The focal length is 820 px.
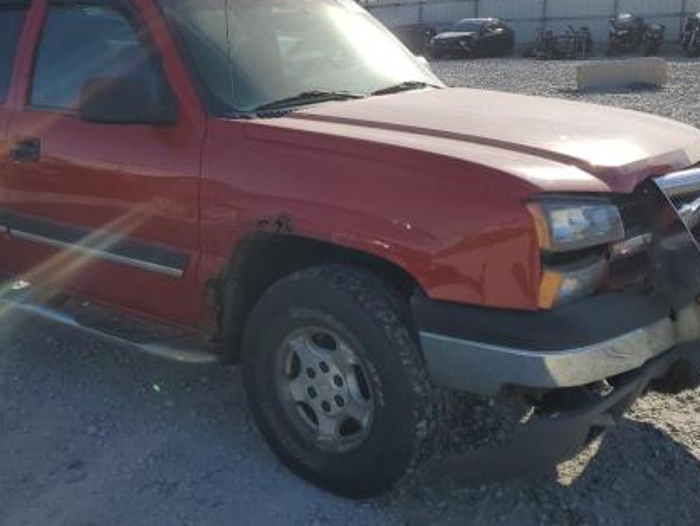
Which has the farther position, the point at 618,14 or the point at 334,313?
the point at 618,14

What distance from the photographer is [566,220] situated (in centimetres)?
270

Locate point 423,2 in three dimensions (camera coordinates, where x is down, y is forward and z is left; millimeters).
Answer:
(-13415, 42044, -3795)

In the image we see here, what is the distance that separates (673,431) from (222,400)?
6.81 feet

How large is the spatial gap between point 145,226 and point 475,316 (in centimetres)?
156

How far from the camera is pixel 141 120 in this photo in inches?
131

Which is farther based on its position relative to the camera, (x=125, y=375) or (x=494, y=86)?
(x=494, y=86)

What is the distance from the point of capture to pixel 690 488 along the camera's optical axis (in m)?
3.39

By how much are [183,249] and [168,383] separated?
1098mm

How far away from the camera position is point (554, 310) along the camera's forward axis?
8.90 feet

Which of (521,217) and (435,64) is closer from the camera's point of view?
(521,217)

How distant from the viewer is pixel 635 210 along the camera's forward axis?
2.98m

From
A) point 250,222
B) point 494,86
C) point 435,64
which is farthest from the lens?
point 435,64

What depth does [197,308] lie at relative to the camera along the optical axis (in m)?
3.49

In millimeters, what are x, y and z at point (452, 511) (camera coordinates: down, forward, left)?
(949, 3243, -387)

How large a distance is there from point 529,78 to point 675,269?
20381mm

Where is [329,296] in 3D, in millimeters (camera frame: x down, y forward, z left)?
(122, 3018, 76)

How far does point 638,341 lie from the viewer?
280 centimetres

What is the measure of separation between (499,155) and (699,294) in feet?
2.65

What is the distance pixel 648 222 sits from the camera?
297 centimetres

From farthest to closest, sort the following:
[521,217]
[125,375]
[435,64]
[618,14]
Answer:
[618,14], [435,64], [125,375], [521,217]

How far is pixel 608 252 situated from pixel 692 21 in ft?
101

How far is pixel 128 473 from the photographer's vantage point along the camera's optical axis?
3432mm
